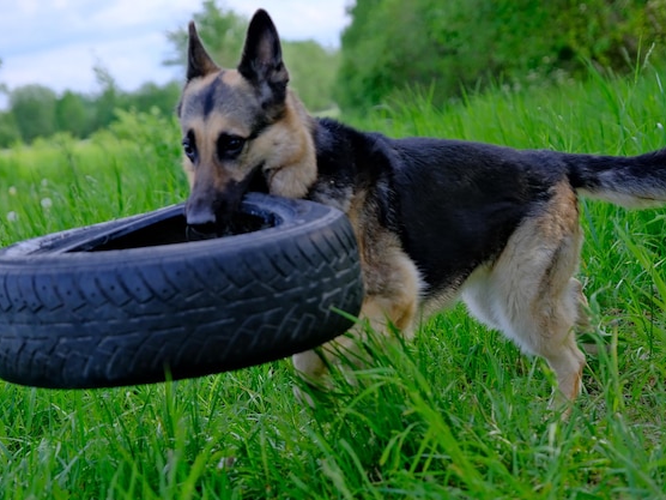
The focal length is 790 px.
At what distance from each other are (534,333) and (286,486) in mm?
1838

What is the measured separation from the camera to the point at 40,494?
253cm

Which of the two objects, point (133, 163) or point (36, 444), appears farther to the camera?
point (133, 163)

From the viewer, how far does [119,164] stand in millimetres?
9379

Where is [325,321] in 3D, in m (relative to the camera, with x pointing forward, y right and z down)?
(2.62, -0.03, 0.24)

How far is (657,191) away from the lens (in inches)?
155

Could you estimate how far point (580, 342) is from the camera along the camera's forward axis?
4.46 metres

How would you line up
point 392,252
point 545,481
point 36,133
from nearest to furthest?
point 545,481
point 392,252
point 36,133

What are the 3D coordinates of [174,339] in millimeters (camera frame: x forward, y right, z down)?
(2385, -482, 273)

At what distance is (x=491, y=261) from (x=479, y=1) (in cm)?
1212

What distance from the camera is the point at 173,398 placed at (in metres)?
2.96

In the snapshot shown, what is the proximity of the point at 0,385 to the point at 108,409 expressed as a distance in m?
0.96

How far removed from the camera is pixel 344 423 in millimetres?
2707

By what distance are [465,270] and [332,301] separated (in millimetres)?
1424

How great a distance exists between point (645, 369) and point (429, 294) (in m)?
1.02

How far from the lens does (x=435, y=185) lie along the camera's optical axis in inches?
151

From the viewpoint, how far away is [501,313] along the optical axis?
4067 millimetres

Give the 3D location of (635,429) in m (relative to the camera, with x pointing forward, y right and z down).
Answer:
(2.76, 1.06, 0.63)

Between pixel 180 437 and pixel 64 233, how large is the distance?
1.51m

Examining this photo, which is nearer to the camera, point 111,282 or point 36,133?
point 111,282

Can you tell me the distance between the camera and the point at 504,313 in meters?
4.04

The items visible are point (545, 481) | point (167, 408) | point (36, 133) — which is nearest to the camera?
point (545, 481)
